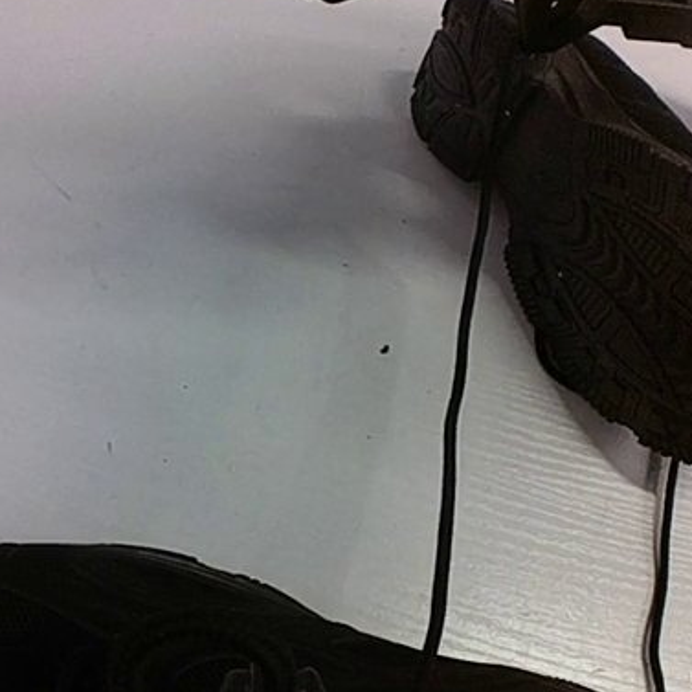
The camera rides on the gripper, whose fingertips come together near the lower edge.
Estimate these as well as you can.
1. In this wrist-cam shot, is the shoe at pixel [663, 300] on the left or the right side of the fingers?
Right, as far as I can tell.
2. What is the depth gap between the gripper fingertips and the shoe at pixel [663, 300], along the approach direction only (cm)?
Around 12.8 centimetres forward.
